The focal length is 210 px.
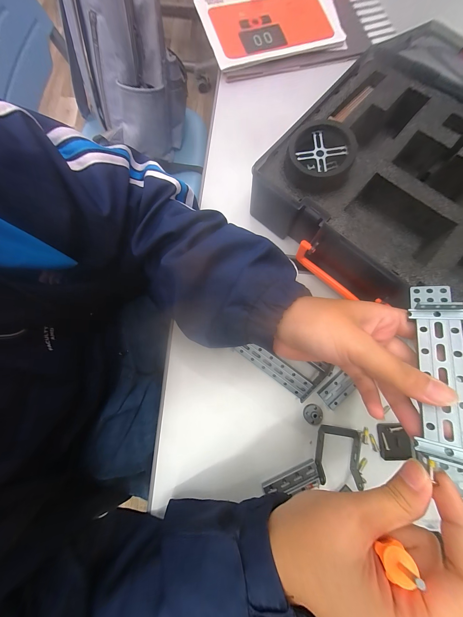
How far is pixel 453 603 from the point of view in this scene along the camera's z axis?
0.304 ft

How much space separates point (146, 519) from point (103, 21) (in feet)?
2.512

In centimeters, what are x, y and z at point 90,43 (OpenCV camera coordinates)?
(-28.4, -53.1, 42.4)

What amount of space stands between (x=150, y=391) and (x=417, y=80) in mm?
591

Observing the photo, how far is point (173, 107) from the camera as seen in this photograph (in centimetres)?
52.4

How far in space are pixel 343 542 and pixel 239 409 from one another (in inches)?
5.72

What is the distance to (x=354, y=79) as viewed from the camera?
253 mm

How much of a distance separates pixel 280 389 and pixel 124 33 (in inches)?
26.65

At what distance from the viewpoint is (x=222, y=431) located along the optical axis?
24.9cm

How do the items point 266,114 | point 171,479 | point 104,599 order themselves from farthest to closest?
1. point 266,114
2. point 171,479
3. point 104,599

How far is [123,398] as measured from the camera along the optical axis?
1.226ft

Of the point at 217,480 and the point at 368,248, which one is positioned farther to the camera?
the point at 217,480

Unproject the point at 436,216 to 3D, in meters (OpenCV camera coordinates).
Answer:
(0.211, -0.095, 0.217)

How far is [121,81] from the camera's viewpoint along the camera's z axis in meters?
0.436

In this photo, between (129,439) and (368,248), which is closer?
(368,248)

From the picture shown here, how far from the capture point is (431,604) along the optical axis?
0.094m

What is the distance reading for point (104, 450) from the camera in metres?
0.363

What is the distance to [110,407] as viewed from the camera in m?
0.362

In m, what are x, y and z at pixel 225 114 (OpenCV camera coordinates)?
(-0.011, -0.370, 0.403)

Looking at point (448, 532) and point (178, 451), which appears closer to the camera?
point (448, 532)

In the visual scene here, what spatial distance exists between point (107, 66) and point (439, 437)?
29.80 inches

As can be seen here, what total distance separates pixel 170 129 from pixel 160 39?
0.170 metres

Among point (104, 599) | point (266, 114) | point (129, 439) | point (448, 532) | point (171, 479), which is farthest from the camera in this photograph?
point (266, 114)
